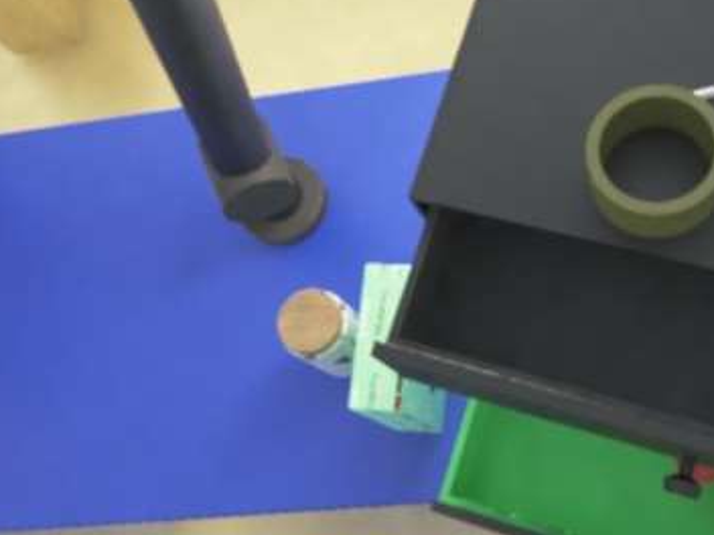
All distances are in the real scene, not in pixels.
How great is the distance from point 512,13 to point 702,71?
15.3 centimetres

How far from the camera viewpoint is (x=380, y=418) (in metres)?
1.088

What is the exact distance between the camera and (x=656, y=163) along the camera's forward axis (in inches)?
24.97

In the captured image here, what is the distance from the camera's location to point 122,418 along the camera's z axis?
1327 millimetres

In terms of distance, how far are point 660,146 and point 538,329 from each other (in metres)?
0.181

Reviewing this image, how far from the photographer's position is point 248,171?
115.2cm

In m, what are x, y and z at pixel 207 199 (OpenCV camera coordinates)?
(-0.216, -0.100, 1.387)

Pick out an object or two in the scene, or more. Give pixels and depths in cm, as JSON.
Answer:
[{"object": "jar", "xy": [319, 331], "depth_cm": 111.4}]

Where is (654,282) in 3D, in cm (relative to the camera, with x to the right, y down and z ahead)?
(23.6, 1.2, 71.7)

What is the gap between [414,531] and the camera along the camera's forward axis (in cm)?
189.7

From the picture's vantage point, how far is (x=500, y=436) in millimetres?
1046

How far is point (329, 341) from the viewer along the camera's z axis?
43.60 inches

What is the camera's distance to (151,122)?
4.776 feet
